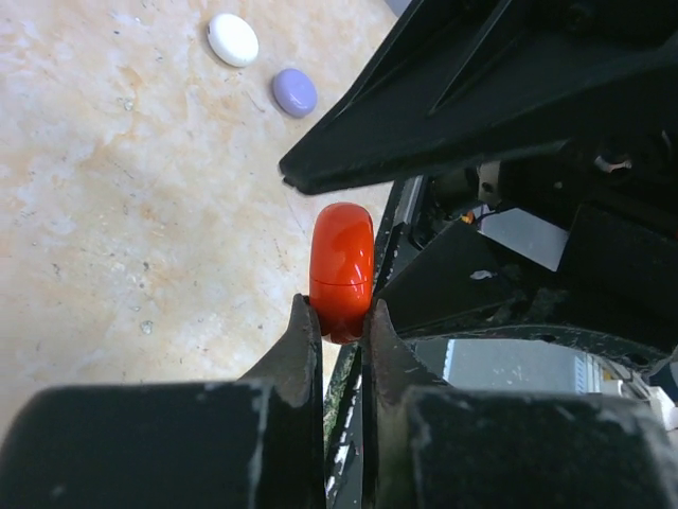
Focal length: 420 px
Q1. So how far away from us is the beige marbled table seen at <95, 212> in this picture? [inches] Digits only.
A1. 11.1

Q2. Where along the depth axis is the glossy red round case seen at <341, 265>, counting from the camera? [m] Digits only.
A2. 0.123

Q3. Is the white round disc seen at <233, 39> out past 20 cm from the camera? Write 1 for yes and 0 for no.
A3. 1

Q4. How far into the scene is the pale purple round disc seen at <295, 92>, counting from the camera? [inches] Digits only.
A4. 16.4

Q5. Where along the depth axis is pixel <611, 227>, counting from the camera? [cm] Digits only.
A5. 14.4

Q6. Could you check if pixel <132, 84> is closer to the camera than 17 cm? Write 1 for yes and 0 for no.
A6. 0

